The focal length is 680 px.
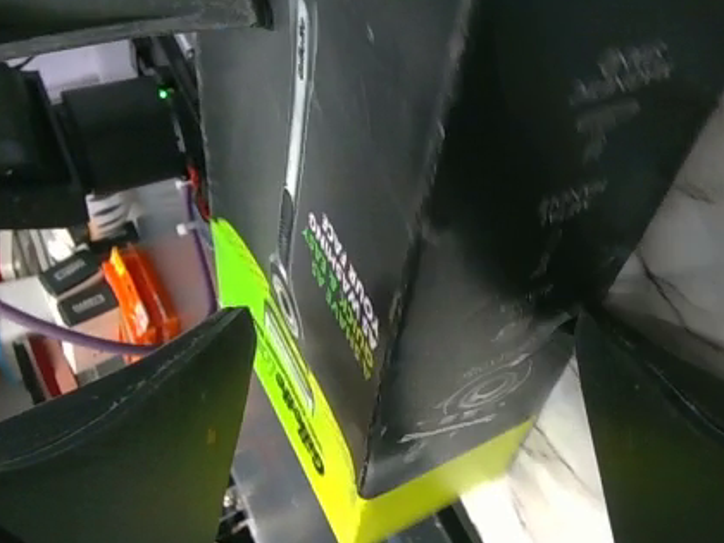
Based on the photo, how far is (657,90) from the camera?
0.291 feet

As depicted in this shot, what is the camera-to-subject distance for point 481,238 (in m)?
0.098

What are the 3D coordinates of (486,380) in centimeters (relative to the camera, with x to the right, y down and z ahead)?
(2.6, 2.3, 14.1)

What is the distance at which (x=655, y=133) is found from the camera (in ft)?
0.320

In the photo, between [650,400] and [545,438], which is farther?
[545,438]

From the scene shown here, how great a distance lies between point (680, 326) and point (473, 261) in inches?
2.02

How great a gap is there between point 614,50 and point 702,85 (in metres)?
0.024

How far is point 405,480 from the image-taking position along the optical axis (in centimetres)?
16.3

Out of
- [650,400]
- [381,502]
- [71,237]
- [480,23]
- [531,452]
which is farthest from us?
[71,237]

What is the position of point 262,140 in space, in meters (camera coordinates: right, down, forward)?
(-0.020, -0.026, 0.138)

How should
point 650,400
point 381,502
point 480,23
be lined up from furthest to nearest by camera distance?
point 381,502, point 650,400, point 480,23

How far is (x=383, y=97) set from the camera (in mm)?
87

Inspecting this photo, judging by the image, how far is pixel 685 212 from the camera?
0.114m

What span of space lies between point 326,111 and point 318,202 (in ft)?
0.066

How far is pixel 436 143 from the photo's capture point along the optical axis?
0.079 meters

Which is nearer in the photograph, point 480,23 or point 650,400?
point 480,23

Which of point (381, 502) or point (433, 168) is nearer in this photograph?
point (433, 168)

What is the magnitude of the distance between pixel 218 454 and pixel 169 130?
29.8 centimetres

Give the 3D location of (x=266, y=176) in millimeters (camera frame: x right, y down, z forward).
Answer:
(-20, -20, 144)

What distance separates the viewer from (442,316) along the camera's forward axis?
0.110m

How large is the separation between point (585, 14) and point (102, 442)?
77 millimetres

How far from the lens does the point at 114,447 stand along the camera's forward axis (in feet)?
0.300

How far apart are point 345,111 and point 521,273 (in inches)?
1.55
